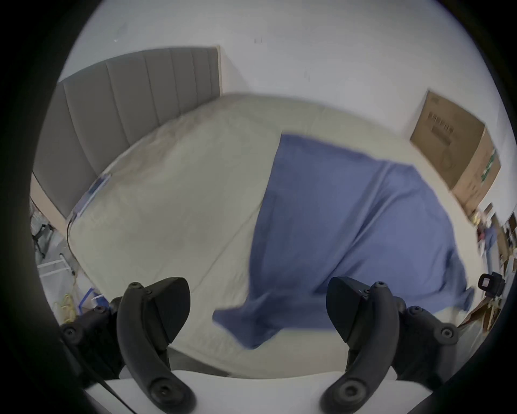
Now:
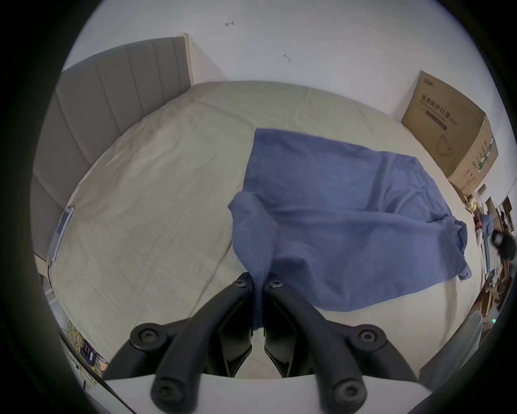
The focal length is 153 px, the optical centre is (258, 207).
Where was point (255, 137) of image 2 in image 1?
[280, 138]
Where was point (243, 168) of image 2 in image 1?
[272, 158]
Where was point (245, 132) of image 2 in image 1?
[272, 134]
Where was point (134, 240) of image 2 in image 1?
[180, 196]
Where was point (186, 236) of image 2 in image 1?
[227, 195]
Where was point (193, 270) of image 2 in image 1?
[232, 217]
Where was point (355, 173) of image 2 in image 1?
[358, 170]
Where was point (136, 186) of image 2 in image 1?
[181, 162]
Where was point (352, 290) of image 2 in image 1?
[355, 245]
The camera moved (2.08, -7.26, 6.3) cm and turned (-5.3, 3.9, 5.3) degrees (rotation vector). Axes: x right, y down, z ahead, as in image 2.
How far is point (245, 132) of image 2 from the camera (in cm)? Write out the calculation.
Match in image 1: (272, 134)
Lens distortion: too large to triangulate
Depth by eye ≈ 30.7 cm
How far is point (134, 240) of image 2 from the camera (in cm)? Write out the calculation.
Match in image 1: (180, 196)
Lens distortion: too large to triangulate
Depth by eye ≈ 16.5 cm
